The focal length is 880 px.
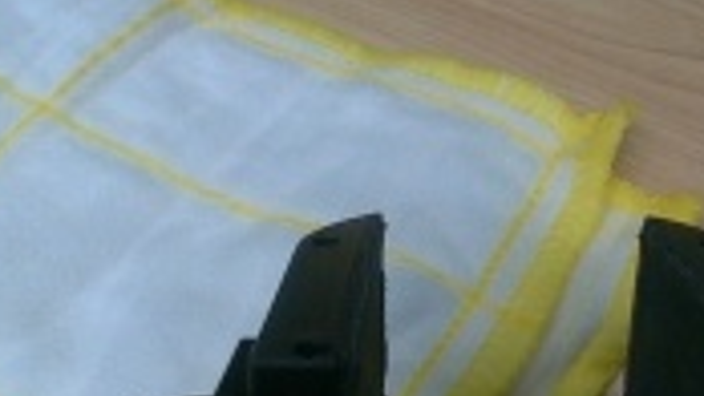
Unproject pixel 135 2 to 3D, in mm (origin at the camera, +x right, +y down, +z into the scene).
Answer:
(-43, -39, 183)

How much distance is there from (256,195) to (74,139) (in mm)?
35

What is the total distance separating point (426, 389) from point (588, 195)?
45 millimetres

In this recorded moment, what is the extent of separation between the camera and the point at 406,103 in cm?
16.3

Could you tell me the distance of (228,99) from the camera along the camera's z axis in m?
0.17

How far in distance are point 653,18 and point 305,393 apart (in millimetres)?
137

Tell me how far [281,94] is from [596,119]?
0.06m

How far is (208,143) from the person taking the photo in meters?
0.17

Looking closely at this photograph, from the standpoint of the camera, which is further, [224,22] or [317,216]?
[224,22]

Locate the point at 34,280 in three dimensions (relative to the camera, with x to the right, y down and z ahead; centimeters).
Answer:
(-5.1, 1.4, 14.5)

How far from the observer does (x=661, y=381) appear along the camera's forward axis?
8.7 centimetres

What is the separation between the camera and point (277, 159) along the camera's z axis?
0.16m

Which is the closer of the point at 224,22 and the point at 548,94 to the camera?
the point at 548,94

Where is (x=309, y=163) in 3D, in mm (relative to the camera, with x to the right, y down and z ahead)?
(-7, -6, 162)

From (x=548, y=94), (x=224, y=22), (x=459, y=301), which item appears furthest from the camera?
(x=224, y=22)

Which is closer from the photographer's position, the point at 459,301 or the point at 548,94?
the point at 459,301

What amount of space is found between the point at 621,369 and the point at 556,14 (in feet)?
0.27

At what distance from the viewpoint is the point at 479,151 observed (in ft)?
0.51

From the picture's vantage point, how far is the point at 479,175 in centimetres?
15.4

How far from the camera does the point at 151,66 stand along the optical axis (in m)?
0.18

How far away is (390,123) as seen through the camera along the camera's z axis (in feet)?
0.53

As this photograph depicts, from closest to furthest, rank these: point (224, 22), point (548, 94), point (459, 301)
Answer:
1. point (459, 301)
2. point (548, 94)
3. point (224, 22)
